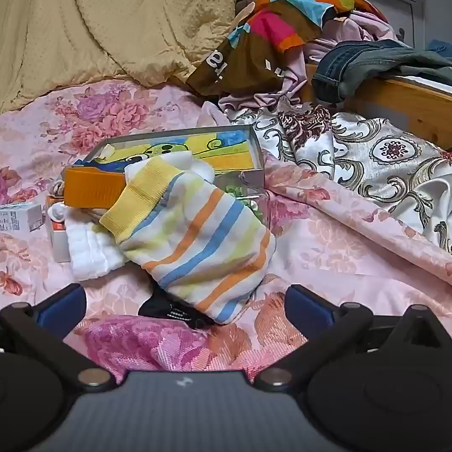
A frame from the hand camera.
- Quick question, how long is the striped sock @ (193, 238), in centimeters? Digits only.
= 17.1
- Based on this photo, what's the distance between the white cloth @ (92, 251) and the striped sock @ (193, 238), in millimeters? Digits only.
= 113
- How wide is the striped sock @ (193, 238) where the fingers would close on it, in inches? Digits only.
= 4.3
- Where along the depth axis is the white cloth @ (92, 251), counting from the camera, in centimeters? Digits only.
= 32.3
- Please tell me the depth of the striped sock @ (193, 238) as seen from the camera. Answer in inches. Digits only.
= 11.8
